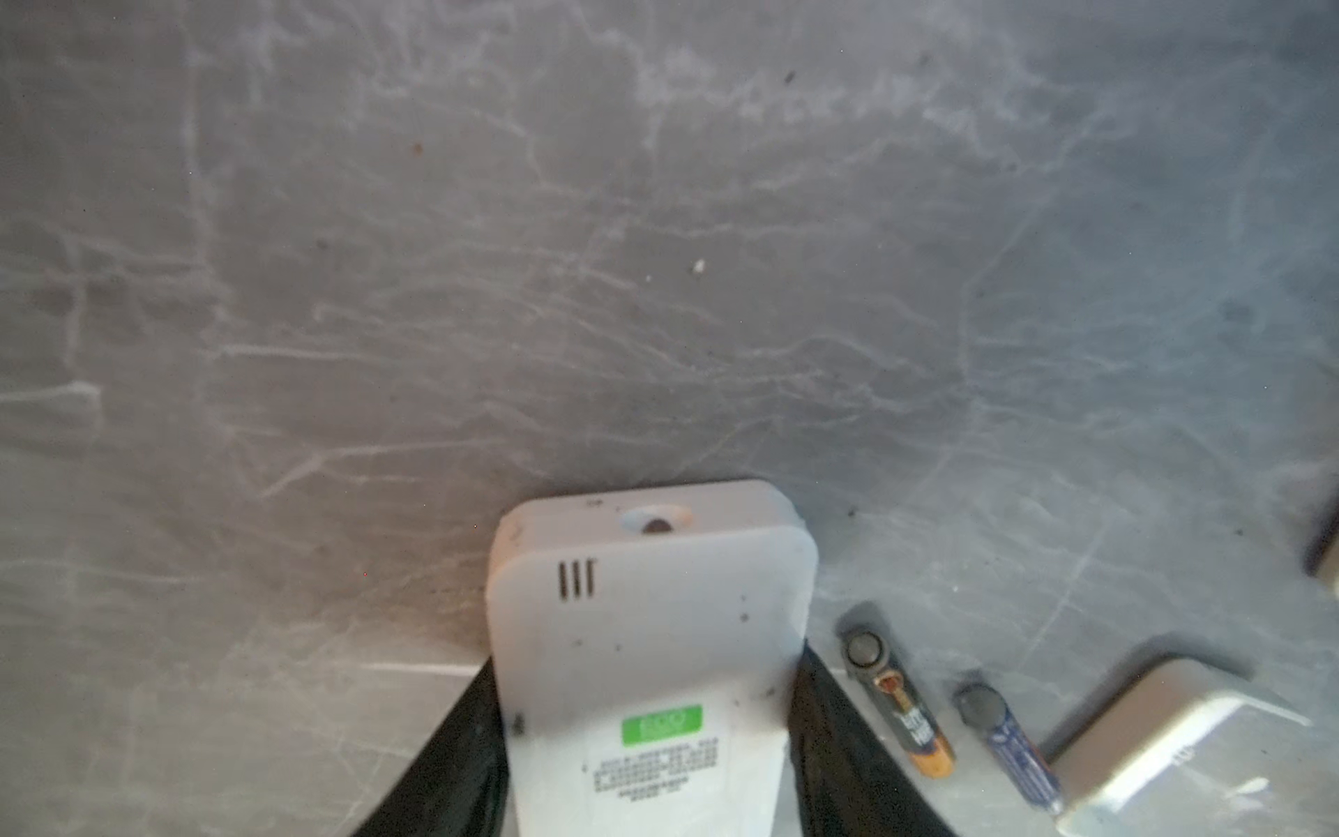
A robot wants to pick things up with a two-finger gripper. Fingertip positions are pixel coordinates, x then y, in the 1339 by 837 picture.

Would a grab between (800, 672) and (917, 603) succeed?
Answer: No

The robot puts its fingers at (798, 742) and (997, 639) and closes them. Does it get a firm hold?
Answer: Yes

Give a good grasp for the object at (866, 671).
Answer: [[836, 727], [959, 658]]

